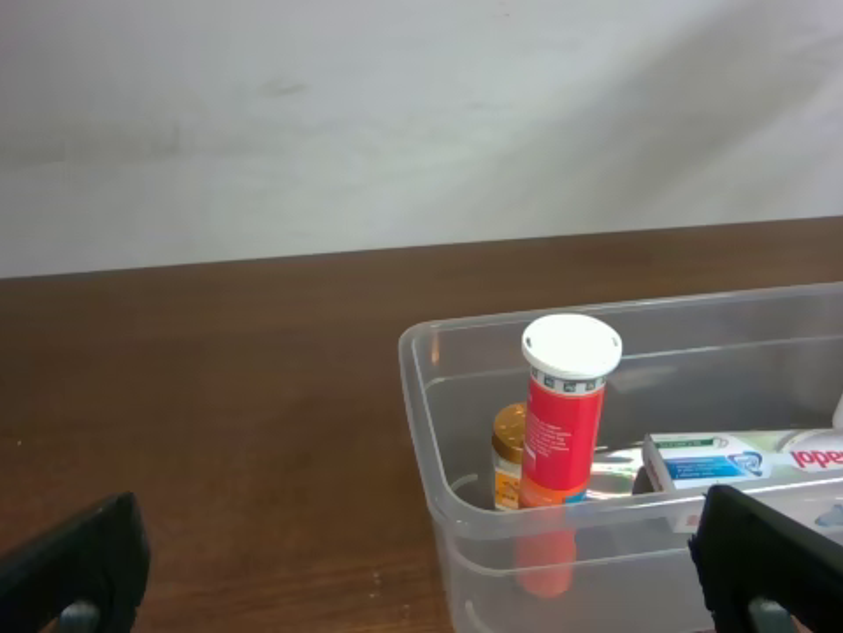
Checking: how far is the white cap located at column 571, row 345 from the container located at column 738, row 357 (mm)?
187 mm
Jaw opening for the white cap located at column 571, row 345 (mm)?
34 mm
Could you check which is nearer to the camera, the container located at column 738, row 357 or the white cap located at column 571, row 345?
The white cap
